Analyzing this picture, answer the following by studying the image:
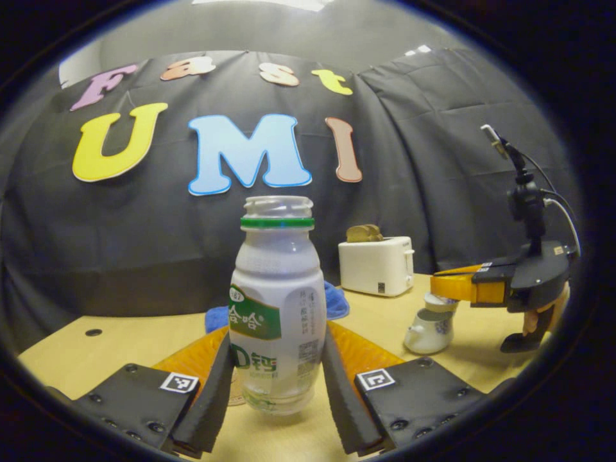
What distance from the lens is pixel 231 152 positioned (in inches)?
22.95

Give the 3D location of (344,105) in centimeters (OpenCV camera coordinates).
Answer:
(22.3, -73.3, 86.9)

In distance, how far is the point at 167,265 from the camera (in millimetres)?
469

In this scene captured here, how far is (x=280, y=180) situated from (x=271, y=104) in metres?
0.398

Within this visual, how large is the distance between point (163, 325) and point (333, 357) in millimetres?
539

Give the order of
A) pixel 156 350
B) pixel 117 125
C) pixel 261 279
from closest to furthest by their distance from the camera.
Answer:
pixel 261 279
pixel 156 350
pixel 117 125

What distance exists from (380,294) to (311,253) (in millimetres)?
517

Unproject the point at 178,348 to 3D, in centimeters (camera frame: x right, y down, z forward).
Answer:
(-25.7, 28.1, 29.5)

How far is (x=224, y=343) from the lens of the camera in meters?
0.102

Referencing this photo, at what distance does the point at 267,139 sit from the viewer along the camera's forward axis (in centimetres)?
64.5

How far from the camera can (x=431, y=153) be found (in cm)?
83.1

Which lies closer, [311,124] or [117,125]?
[117,125]

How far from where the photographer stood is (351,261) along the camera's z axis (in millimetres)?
637

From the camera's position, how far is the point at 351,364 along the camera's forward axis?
0.277ft

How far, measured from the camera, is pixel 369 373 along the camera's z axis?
0.069 metres

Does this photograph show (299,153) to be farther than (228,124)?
Yes

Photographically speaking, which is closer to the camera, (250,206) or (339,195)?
(250,206)

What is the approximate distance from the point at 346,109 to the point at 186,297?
115.2 cm

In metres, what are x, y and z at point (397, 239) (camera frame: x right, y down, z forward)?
(0.265, 0.027, 0.561)

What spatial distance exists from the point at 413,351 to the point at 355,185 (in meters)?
0.709

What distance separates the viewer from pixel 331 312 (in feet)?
1.526

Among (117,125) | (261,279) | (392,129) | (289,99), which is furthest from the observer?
(392,129)

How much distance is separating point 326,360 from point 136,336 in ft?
1.689
